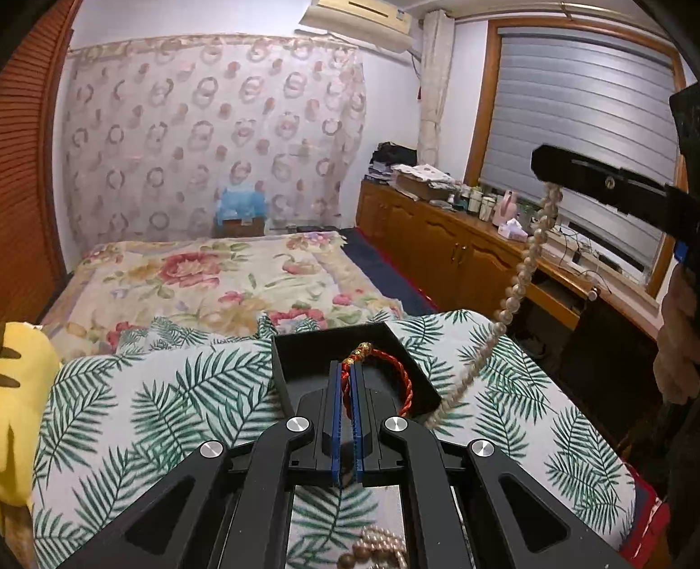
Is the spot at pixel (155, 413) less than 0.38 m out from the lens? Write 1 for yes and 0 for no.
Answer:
1
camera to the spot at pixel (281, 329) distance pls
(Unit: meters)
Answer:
0.755 m
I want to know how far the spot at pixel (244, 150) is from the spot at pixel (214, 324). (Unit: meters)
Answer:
1.495 m
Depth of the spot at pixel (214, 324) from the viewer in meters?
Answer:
0.719 m
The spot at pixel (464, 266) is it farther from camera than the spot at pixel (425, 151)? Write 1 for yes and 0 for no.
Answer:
0
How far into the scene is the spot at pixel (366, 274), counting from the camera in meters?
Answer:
1.184 m
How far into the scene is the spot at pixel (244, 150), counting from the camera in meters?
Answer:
1.703 m
